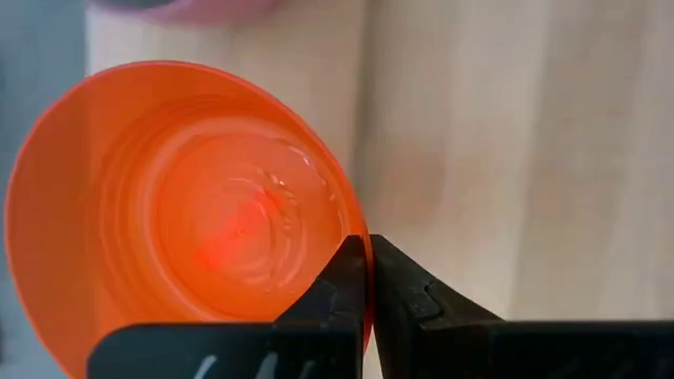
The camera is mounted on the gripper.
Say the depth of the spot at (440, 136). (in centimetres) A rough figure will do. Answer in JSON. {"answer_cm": 21}
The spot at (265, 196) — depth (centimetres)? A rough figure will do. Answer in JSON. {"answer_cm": 14}
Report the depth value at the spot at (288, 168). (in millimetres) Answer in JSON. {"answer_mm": 134}
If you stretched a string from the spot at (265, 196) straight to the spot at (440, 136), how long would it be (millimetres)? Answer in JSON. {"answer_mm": 126}
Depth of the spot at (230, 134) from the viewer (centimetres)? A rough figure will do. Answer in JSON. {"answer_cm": 13}
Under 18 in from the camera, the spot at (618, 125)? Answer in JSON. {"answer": true}
